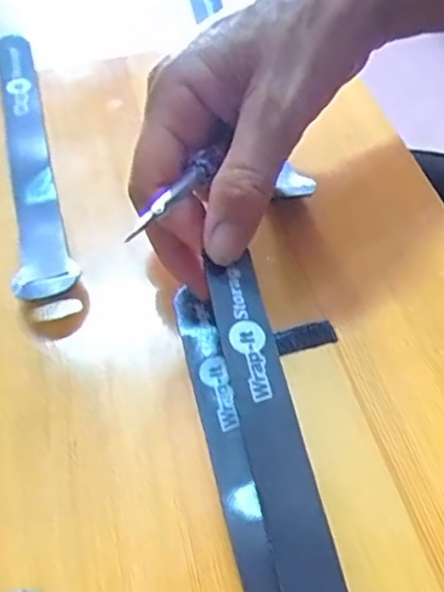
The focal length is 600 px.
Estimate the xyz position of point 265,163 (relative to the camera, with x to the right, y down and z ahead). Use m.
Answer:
(0.015, -0.047, 0.211)

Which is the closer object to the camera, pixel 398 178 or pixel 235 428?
pixel 235 428

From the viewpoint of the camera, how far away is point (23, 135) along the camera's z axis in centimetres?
30.8

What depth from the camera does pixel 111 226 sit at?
32.9cm

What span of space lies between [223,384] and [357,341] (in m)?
0.056

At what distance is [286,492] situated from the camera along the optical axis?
0.666ft

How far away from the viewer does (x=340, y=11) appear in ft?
0.674

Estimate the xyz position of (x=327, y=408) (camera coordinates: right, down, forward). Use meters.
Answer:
(0.040, 0.043, 0.227)

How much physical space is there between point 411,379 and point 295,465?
5.8cm

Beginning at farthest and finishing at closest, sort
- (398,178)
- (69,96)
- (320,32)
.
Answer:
(398,178) > (69,96) > (320,32)

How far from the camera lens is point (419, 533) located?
0.202m

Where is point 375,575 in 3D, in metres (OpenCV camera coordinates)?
(0.050, 0.091, 0.196)

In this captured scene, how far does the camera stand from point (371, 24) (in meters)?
0.219

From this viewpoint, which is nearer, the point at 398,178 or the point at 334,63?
the point at 334,63

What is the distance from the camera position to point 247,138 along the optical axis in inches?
8.37

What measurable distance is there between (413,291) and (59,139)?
0.189 meters

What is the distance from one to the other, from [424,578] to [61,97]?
0.887 ft

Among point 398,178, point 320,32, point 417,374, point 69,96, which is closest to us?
point 320,32

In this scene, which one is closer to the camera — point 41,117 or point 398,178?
point 41,117

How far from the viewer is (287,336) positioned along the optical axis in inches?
9.30

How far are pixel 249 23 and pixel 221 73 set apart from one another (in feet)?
0.061

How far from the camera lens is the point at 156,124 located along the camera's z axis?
0.703 feet

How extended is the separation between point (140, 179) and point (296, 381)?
96mm
